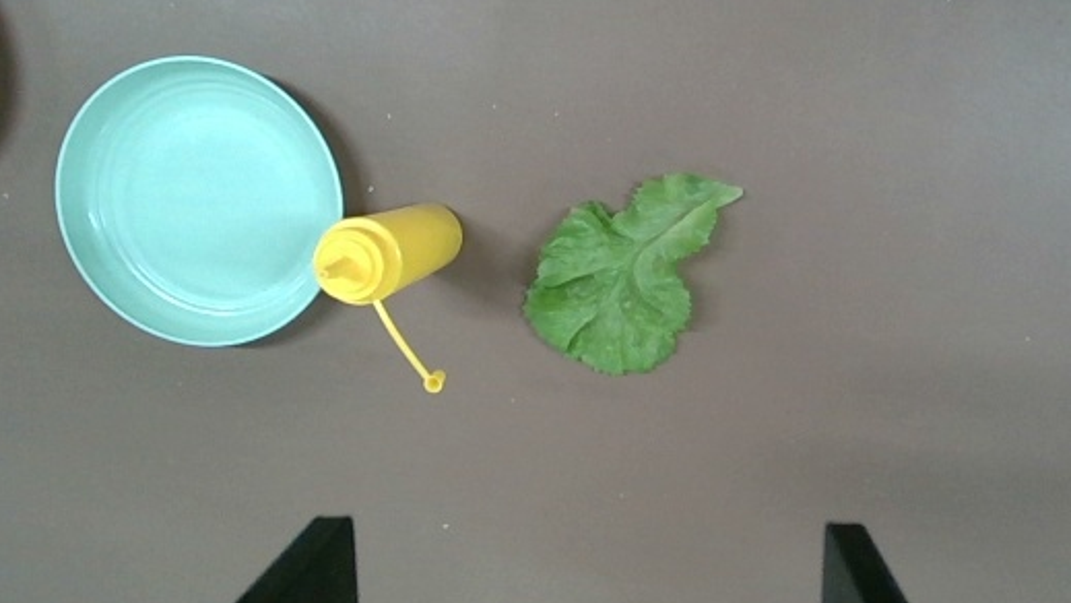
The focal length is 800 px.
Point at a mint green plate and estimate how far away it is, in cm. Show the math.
Location: (197, 174)
Edge pixels: (152, 333), (239, 66)
Size in the image = √((239 - 152)² + (333 - 66)²) = 281 px
Real size ≈ 19.8 cm
Depth = focal length · real size / size in the image = 800 · 19.8 / 281 = 56.4 cm
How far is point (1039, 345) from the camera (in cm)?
56.6
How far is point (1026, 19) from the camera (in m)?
0.535
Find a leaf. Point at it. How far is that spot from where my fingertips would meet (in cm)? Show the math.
Where the fingertips would meet: at (596, 540), depth ≈ 16.4 cm
Leaf: at (609, 296), depth ≈ 55.8 cm
Forward = object depth - fingertip depth = 55.8 - 16.4 = 39.4 cm
Right of the fingertips ≈ -1.7 cm
Down from the fingertips ≈ -2.7 cm
Total distance = √(forward² + right² + down²) = √(39.4² + (-1.7)² + (-2.7)²) = 39.5 cm
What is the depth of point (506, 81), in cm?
55.0
